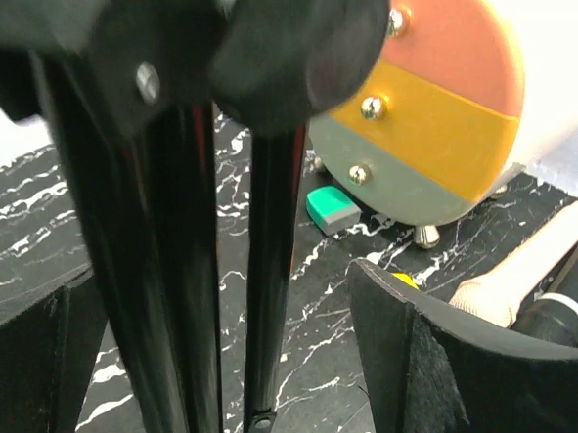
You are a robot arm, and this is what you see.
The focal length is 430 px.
1. Tell me how much more distant pixel <64, 185> is than pixel <517, 18>. (in m) Return JSON.
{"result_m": 0.203}
2. Estimate the camera's range to pixel <521, 277>. (in m) Return JSON.
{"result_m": 0.387}
3. What distance separates pixel <83, 341> from the camera? (in m) Return JSON.
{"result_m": 0.116}
4. Which object lies further away from the lens, pixel <556, 255> or pixel <481, 113>? Return JSON.
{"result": "pixel <556, 255>"}
5. Estimate how far from the lens pixel <423, 175> is. (in m) Return JSON.
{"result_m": 0.386}
